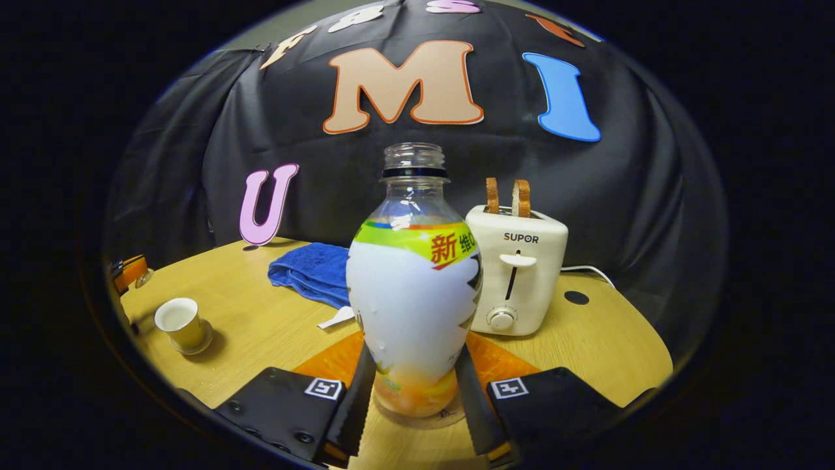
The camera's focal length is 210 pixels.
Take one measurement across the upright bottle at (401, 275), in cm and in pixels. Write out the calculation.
Physical size ≈ 5.6 cm
Edge pixels: (346, 264), (479, 292)
Apparent size = √((479 − 346)² + (292 − 264)²) = 136 px
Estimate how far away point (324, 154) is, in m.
0.474
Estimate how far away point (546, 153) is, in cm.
34.3
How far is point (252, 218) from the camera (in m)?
0.558
